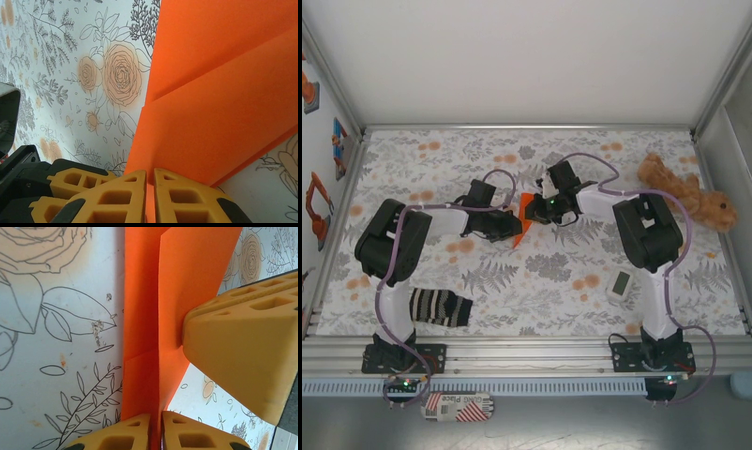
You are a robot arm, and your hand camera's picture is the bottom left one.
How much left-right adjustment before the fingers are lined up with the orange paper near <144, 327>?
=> 0.5 centimetres left
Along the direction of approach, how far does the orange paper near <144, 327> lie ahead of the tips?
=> ~0.8 centimetres
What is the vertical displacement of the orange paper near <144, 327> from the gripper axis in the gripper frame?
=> 4.4 centimetres up
